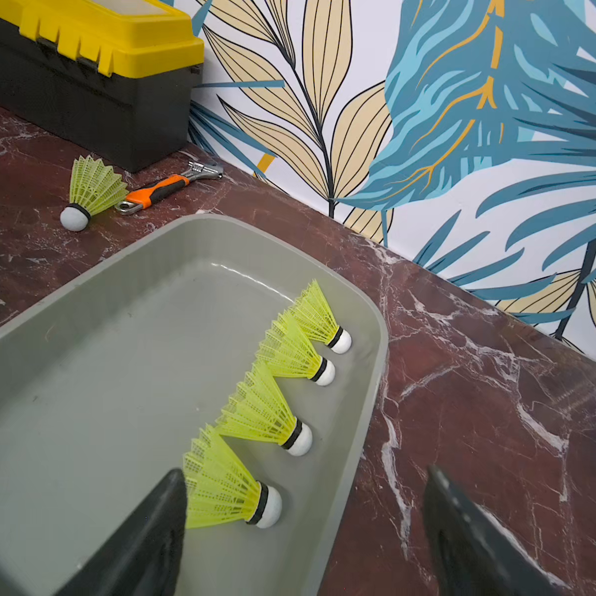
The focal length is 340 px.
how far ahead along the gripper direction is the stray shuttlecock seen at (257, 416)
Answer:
Still 13.5 centimetres.
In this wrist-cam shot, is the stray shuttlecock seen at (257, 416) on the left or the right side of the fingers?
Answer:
Pretty sure it's left.
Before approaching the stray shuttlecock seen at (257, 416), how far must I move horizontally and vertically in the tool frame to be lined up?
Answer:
Shift 3.9 centimetres to the left and 11.3 centimetres down.
